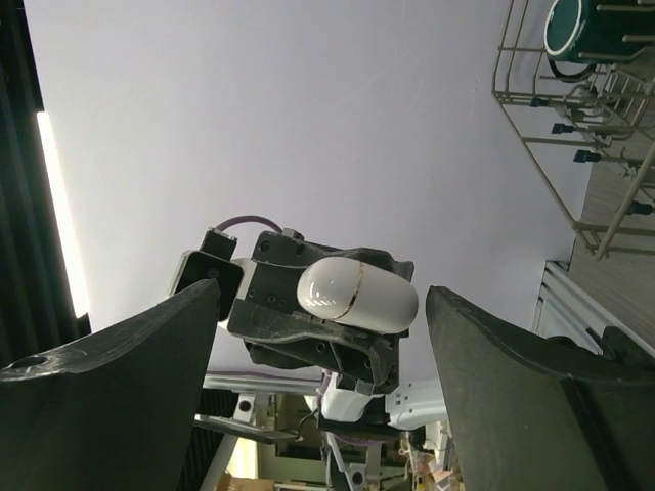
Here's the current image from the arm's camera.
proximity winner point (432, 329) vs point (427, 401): point (432, 329)
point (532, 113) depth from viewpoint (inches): 25.0
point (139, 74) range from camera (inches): 26.8
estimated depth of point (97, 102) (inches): 27.7
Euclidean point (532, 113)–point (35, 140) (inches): 89.2
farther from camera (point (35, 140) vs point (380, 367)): point (35, 140)
